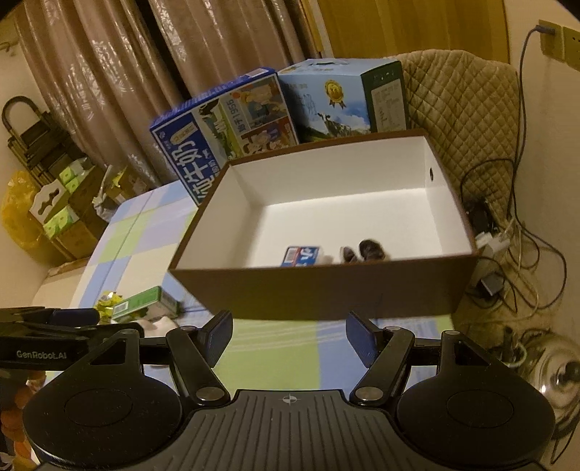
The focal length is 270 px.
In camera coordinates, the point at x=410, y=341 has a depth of 8 cm.
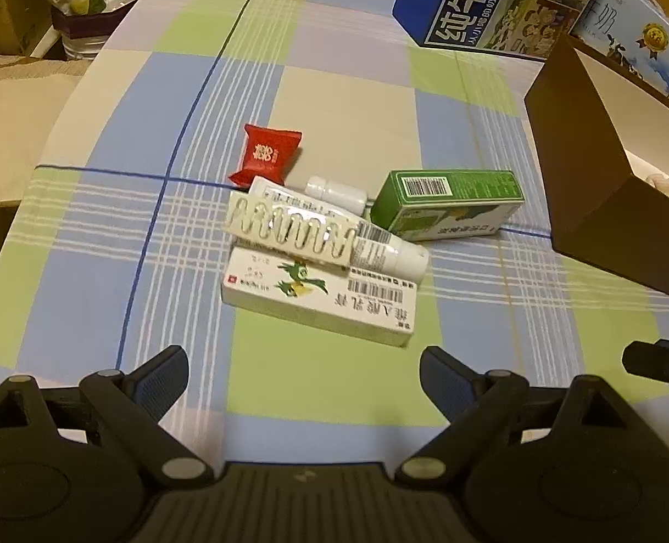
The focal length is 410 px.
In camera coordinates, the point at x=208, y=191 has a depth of 31 cm.
